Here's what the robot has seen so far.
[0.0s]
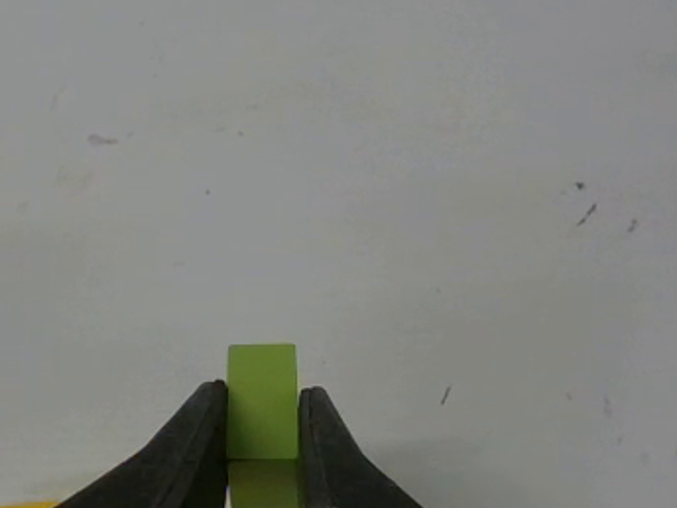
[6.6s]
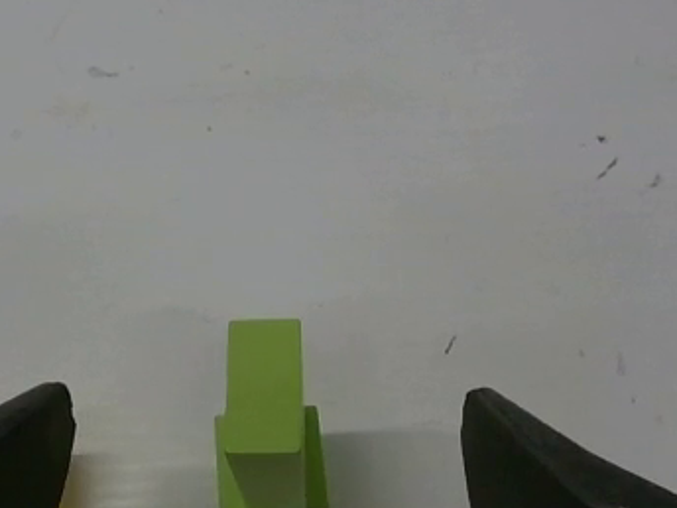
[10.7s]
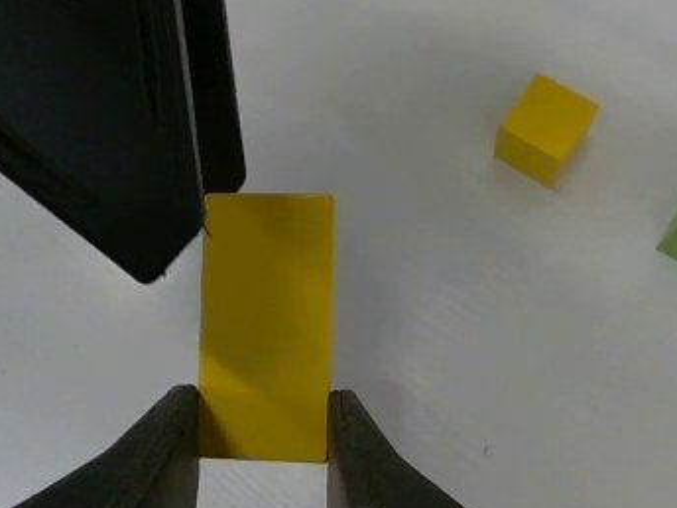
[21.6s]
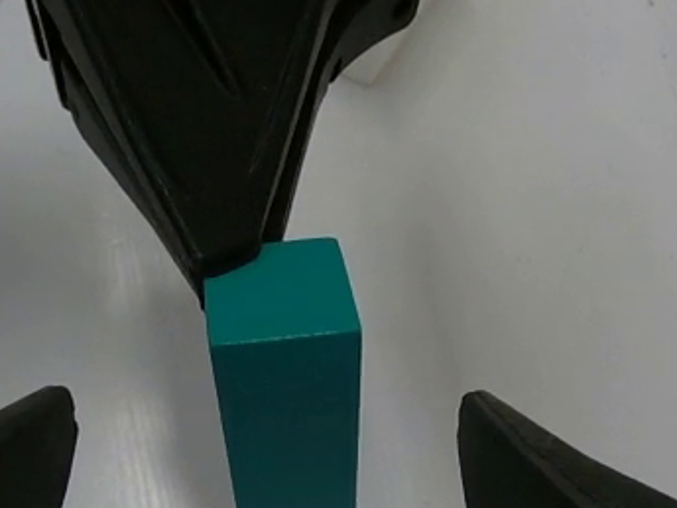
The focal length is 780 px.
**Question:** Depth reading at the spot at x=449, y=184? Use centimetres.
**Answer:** 45.5cm

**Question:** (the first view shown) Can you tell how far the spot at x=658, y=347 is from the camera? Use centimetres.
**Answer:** 23.8cm

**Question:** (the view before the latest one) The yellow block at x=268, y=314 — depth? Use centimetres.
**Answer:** 14.2cm

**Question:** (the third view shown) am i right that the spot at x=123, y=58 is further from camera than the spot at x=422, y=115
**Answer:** no

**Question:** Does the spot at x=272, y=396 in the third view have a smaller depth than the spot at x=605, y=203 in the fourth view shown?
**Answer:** yes

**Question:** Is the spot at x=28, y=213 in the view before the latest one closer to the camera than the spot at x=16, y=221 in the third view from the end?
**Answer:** no

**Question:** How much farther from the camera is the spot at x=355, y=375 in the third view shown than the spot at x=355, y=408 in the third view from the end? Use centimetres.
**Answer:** 7.5cm

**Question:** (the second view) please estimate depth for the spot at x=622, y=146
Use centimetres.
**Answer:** 25.4cm

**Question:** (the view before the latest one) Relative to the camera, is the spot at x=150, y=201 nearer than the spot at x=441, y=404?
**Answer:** yes

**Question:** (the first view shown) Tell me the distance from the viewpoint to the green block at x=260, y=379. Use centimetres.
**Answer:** 13.5cm

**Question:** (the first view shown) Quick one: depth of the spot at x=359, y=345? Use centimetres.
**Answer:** 23.8cm

